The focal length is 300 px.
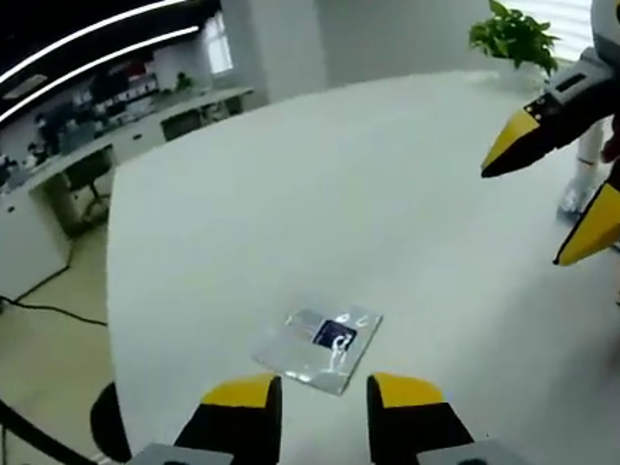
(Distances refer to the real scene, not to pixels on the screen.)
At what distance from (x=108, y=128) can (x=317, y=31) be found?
3.231m

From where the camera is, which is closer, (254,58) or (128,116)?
(254,58)

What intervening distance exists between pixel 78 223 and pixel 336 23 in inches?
143.20

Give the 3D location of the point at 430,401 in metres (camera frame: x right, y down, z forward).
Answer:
(0.039, 0.055, 0.081)

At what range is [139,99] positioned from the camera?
4069mm

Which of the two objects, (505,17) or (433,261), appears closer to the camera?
(433,261)

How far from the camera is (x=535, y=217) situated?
23.6 cm

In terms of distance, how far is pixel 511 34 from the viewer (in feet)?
2.369

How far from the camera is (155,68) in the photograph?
157.09 inches

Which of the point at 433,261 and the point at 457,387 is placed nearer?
the point at 457,387

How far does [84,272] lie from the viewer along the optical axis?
1737 millimetres

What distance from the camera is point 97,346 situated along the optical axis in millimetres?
1170

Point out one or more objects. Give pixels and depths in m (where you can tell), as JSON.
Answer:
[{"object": "flat clear sachet", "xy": [315, 343]}, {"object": "potted plant", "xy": [512, 33], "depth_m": 0.718}, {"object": "white table", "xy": [390, 207], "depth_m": 0.295}]

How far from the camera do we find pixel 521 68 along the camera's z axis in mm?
779

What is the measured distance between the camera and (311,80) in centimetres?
269.2

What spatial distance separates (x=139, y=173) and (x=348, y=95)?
689 millimetres

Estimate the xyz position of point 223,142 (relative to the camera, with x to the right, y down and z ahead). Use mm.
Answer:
(-203, -211, 662)

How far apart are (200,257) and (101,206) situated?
3.260 meters
